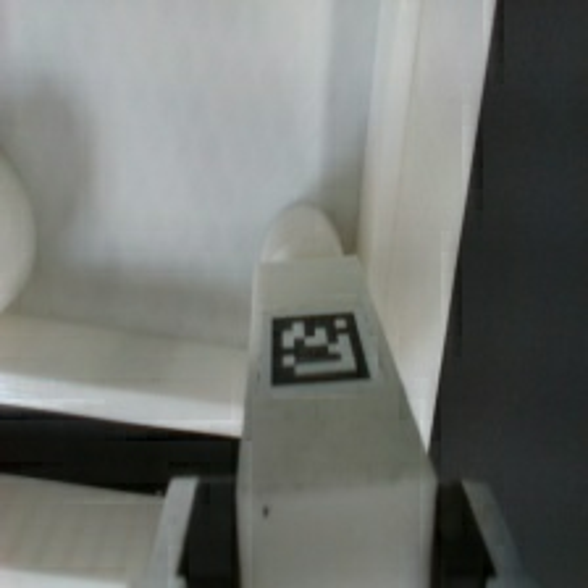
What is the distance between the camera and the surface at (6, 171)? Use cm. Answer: Approximately 14.1 cm.
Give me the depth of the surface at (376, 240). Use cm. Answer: The camera is 12.5 cm from the surface at (376, 240).
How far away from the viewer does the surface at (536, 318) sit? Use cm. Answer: Looks like 16.7 cm.
